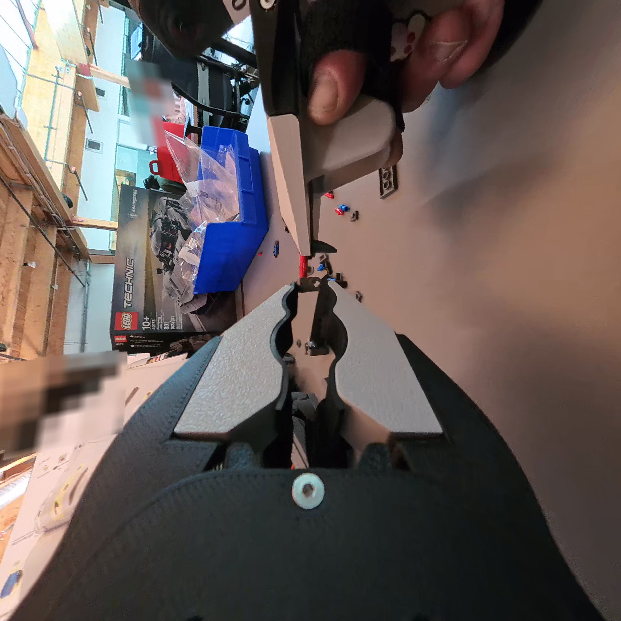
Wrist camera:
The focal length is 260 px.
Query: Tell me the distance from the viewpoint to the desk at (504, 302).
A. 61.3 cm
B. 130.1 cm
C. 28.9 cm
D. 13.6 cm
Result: D. 13.6 cm
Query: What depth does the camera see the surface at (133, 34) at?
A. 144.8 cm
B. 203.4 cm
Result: B. 203.4 cm
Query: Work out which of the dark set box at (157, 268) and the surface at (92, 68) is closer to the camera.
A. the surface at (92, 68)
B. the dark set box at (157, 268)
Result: B. the dark set box at (157, 268)
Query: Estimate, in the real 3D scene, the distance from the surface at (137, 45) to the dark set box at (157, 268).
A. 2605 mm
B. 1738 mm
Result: A. 2605 mm
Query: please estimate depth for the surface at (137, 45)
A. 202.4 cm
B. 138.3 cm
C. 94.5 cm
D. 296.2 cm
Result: A. 202.4 cm
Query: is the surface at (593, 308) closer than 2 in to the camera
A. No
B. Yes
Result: A. No
